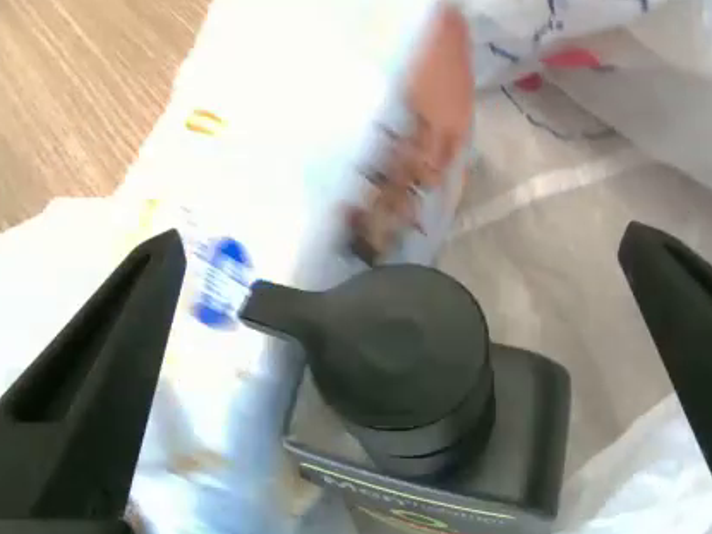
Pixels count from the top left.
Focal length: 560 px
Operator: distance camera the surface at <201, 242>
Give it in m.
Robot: Around 0.134 meters.
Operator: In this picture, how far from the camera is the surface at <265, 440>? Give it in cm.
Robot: Around 13.0 centimeters.
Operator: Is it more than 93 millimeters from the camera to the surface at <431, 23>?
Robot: Yes.
